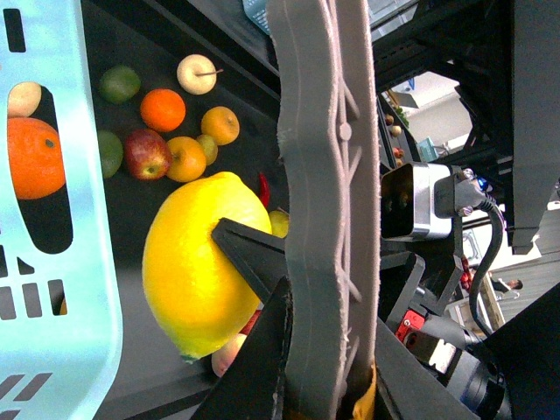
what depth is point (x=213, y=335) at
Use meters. Point (x=213, y=335) sits about 0.154 meters away.
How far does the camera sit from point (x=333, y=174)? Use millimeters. Around 61 millimeters.
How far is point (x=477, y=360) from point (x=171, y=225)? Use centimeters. Around 17.5 centimeters.
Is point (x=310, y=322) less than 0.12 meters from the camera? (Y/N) Y
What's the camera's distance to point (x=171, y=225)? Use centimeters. About 15.6 centimeters.
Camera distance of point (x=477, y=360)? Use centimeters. It's 18.7 centimeters away.
